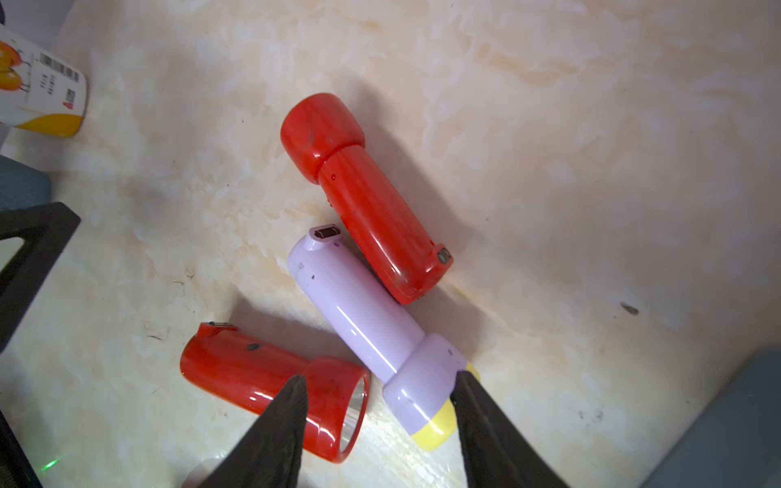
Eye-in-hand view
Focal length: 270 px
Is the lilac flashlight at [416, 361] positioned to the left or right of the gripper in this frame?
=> right
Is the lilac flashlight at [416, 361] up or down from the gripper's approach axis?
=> down
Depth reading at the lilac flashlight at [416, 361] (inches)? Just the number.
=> 5
